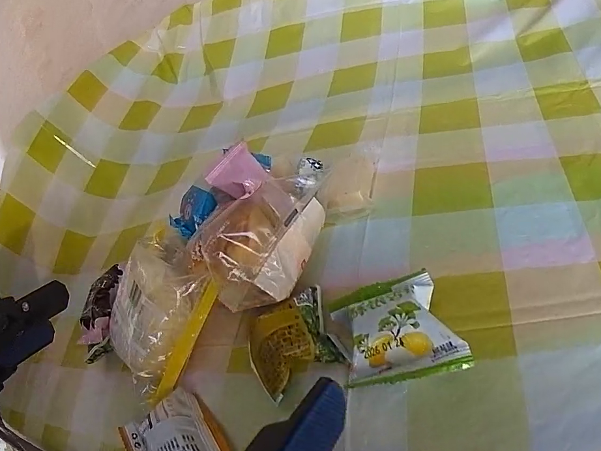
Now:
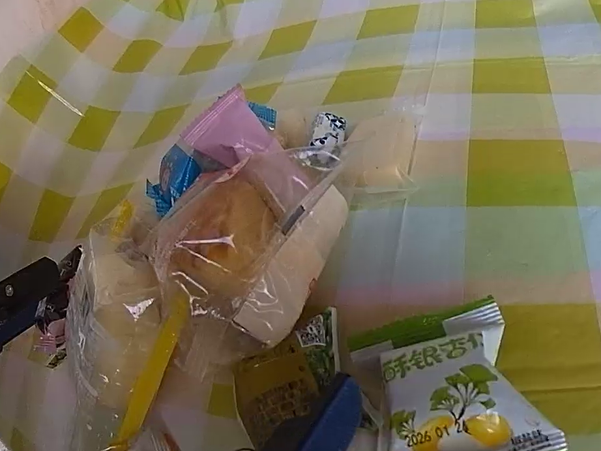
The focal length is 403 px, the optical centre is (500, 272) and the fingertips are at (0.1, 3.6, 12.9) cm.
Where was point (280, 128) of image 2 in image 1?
[274, 170]
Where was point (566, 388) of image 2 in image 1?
[481, 328]
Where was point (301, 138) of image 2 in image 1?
[289, 178]
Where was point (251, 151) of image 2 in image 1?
[257, 185]
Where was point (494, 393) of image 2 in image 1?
[419, 318]
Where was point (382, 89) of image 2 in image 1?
[350, 137]
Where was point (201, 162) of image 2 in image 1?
[217, 196]
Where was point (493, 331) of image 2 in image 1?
[424, 287]
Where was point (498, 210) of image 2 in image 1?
[435, 216]
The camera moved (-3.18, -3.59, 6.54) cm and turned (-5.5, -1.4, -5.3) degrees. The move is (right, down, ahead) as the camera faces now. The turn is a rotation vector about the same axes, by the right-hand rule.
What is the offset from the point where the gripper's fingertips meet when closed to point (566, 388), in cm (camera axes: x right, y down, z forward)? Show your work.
Same point in image 1: (481, 328)
Lens distortion: small
With the camera's turn undone = (481, 328) rotated by (5.5, 1.4, 5.3) degrees = (488, 287)
Parallax in y = 287 − 388 = -101 px
Pixels from centre = 287 − 272 = 15 px
Depth = (focal length × move down − pixels from centre × move ahead) / parallax = (403 × (-3.59) − 15 × 6.54) / (-101) = (-1446.77 − 98.1) / (-101) = -1544.87 / (-101) = 15.3 cm
Right of the camera ≈ 2.6 cm
Down from the camera ≈ 4.6 cm
Offset = (right, down, depth) − fingertips = (2.6, 4.6, 15.3) − (0.1, 3.6, 12.9) = (2.5, 1.0, 2.4) cm
Between the fingers? no
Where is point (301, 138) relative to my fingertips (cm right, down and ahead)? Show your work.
Same point in image 1: (289, 178)
Lens distortion: noticeable, but triangulation still works here
With the camera's turn undone = (289, 178) rotated by (5.5, 1.4, 5.3) degrees = (307, 118)
Parallax in y = 118 − 138 = -20 px
Pixels from centre = 118 − 272 = -154 px
Depth = (focal length × move down − pixels from centre × move ahead) / parallax = (403 × (-3.59) − (-154) × 6.54) / (-20) = (-1446.77 − (-1007.16)) / (-20) = -439.61 / (-20) = 22.0 cm
Right of the camera ≈ -12.5 cm
Down from the camera ≈ -8.4 cm
Offset = (right, down, depth) − fingertips = (-12.5, -8.4, 22.0) − (0.1, 3.6, 12.9) = (-12.6, -12.0, 9.1) cm
Between the fingers? no
